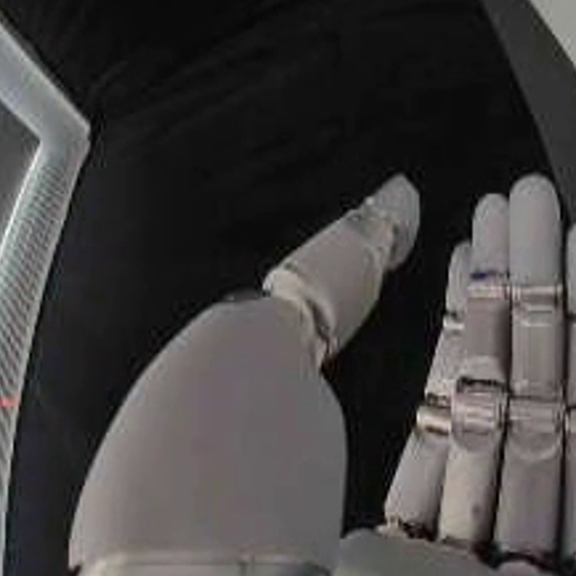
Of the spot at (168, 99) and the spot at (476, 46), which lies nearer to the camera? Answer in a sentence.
For the spot at (168, 99) versus the spot at (476, 46), closer to the camera is the spot at (476, 46).
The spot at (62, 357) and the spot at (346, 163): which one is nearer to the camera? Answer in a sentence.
When the spot at (62, 357) and the spot at (346, 163) are compared by distance to the camera, the closer is the spot at (346, 163).
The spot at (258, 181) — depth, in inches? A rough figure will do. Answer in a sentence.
The distance between the lens and the spot at (258, 181) is 39 in.
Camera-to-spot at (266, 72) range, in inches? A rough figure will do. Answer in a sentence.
Measured from the camera, the spot at (266, 72) is 45 in away.
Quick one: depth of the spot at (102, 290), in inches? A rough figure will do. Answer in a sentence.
From where the picture was taken, the spot at (102, 290) is about 50 in away.
